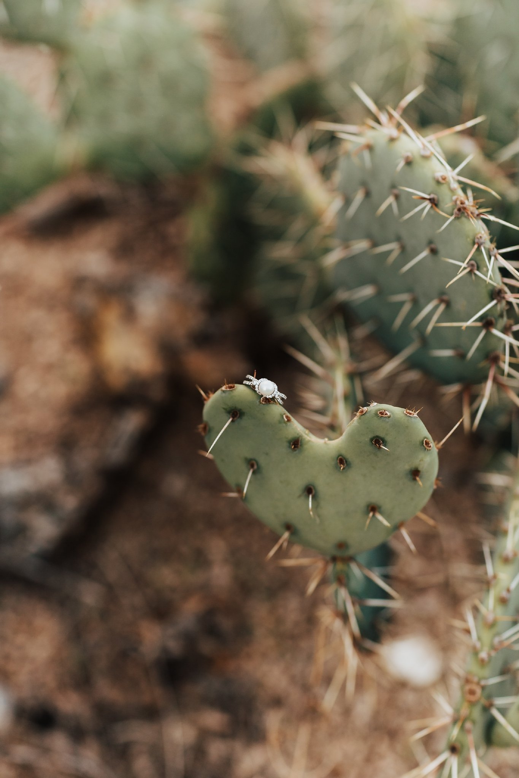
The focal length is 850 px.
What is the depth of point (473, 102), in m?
0.505
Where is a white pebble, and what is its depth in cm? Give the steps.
Pixel: (413, 660)
Opposite edges: (381, 649), (441, 671)
Size in the image = √((441 - 381)² + (671 - 649)²) = 64 px
Real size ≈ 3.8 cm
Distance = focal length · real size / size in the image = 850 · 3.8 / 64 = 50.5 cm
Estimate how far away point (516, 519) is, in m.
0.377
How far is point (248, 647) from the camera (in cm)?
53.1
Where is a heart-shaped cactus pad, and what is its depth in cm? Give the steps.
Pixel: (321, 471)
Opposite edges: (207, 440), (429, 496)
Size in the image = √((429 - 207)² + (496 - 440)²) = 229 px
Real size ≈ 8.6 cm
Distance = focal length · real size / size in the image = 850 · 8.6 / 229 = 31.9 cm
